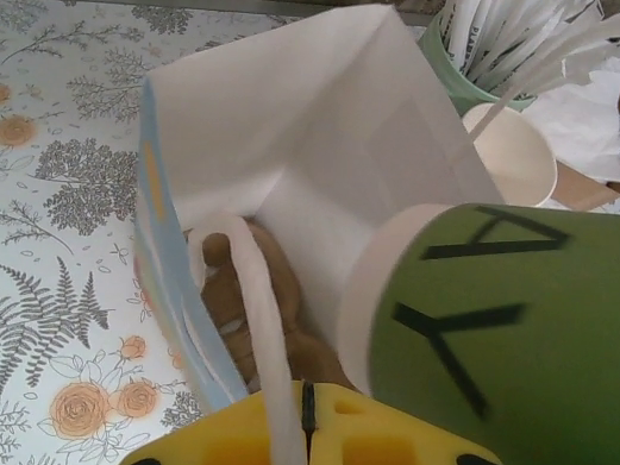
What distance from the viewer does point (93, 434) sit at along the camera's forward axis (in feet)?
1.111

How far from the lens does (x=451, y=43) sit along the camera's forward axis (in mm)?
350

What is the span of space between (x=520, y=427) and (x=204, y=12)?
517 mm

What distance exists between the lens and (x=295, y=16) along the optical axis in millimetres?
539

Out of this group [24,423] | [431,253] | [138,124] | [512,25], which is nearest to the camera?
[431,253]

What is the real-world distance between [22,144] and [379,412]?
0.419 meters

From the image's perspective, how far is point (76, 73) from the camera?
1.395ft

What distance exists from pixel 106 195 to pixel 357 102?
265 millimetres

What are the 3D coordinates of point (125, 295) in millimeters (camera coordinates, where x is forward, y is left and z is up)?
(377, 152, -52)

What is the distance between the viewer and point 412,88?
203 mm

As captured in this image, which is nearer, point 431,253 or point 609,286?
point 609,286

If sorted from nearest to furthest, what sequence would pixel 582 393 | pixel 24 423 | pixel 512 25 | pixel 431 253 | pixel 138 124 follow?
pixel 582 393 < pixel 431 253 < pixel 24 423 < pixel 512 25 < pixel 138 124

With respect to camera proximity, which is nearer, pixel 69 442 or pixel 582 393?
pixel 582 393

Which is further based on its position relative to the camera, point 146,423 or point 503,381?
point 146,423

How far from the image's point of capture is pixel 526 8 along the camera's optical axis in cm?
34.1

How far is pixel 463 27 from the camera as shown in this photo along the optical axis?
0.336 metres

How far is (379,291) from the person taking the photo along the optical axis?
0.108 m

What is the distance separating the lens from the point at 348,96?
230mm

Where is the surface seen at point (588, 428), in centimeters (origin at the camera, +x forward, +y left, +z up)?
(6.9, -4.1, -2.9)

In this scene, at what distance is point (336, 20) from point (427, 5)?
498 millimetres

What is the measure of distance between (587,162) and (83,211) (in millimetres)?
545

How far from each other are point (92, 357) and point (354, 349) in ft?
1.015

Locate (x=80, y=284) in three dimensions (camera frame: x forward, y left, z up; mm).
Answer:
(369, 186, -42)
